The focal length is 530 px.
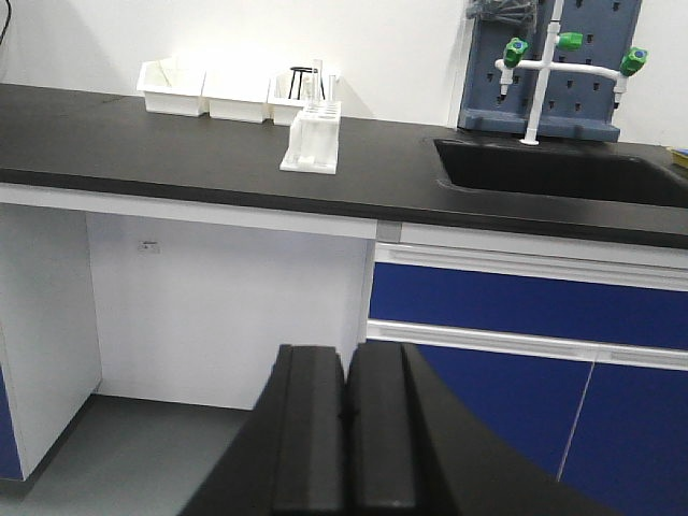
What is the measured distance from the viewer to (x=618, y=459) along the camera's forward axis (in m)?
0.986

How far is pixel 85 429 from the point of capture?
1.346 metres

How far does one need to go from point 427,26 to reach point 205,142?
697mm

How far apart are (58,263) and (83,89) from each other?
2.059ft

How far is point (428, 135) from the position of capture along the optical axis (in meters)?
1.342

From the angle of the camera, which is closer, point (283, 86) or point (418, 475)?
point (418, 475)

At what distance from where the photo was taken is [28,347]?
1097 mm

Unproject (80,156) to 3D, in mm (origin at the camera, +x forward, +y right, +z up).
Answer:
(930, -454, 145)

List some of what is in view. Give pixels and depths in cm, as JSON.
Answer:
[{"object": "test tube", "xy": [317, 81], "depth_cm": 136.8}, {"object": "rack", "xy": [313, 141], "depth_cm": 95.6}]

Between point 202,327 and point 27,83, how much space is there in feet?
2.931

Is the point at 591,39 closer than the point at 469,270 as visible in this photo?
No

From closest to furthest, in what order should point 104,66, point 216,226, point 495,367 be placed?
point 495,367
point 216,226
point 104,66

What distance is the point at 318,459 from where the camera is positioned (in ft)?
0.254

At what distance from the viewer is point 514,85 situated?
4.680ft

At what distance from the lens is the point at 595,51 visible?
54.68 inches

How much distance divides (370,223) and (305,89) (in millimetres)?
650

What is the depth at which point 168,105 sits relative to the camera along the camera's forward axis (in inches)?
52.12

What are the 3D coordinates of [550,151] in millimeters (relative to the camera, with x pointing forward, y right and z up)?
(1302, 504, 217)
